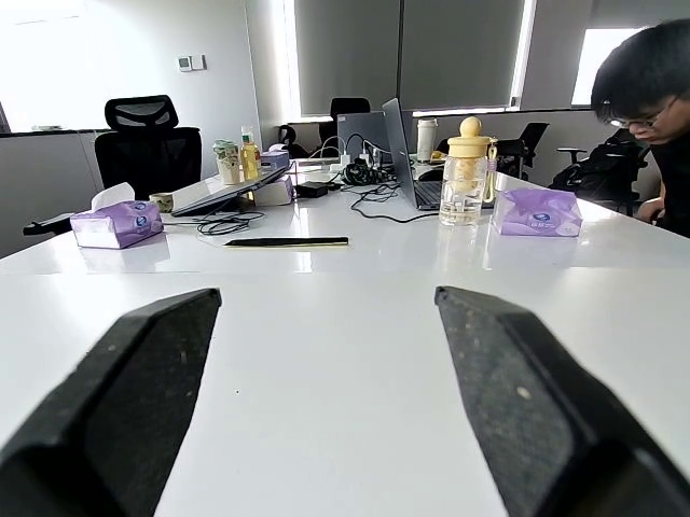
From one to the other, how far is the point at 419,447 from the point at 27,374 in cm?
33.4

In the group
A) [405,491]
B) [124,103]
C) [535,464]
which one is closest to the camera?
[535,464]

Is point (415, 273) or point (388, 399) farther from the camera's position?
point (415, 273)

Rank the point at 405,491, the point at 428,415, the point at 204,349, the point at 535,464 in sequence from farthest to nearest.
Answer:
1. the point at 428,415
2. the point at 405,491
3. the point at 204,349
4. the point at 535,464

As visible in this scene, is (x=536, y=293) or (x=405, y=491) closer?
(x=405, y=491)

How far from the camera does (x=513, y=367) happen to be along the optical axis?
0.062 m

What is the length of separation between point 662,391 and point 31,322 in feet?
1.953

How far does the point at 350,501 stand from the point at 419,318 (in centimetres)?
19.8

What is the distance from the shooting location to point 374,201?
0.845m

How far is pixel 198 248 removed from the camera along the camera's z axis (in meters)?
0.578

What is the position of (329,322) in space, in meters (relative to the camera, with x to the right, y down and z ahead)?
(-0.008, 0.047, 0.340)

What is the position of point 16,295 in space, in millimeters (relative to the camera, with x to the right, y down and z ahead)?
(-425, 24, 430)

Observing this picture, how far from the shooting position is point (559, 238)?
0.541 meters

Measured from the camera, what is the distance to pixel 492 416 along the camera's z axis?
2.73 inches

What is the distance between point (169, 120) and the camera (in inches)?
58.37

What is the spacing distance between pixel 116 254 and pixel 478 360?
2.081ft

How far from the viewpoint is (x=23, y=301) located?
0.413m

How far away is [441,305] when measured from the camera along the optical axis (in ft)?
0.313

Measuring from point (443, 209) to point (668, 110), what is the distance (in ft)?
1.674

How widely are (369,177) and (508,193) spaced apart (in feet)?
1.721

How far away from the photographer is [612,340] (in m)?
0.294

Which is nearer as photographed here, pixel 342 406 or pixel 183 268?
pixel 342 406

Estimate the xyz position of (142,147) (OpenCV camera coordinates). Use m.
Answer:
(-0.890, -0.598, 1.505)
